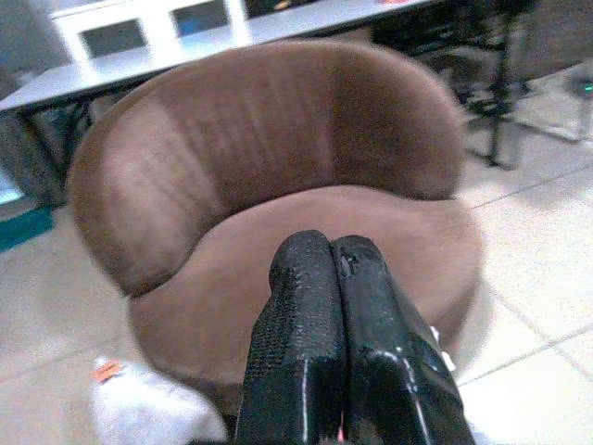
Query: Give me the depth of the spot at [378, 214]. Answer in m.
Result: approx. 0.849 meters
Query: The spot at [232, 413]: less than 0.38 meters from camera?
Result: no
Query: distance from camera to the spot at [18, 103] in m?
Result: approx. 0.961 meters
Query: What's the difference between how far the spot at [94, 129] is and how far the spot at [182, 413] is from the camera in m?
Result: approx. 0.248 meters
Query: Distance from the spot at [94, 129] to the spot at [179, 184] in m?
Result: approx. 0.207 meters
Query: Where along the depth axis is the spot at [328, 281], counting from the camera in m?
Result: approx. 0.071 meters
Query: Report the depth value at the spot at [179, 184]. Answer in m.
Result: approx. 0.859 meters
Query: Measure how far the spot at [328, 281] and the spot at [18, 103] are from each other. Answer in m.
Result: approx. 1.190 meters
